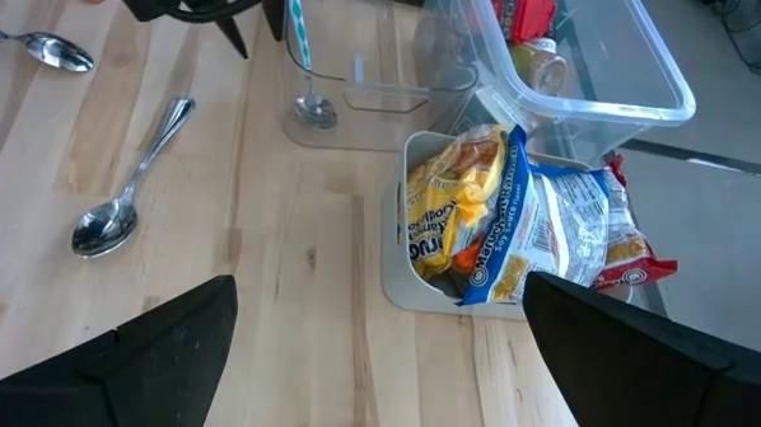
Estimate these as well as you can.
Operator: Is the gap between the fingertips and the snack bag at <451, 183> smaller than 30 cm? Write 1 for yes and 0 for no.
Robot: 1
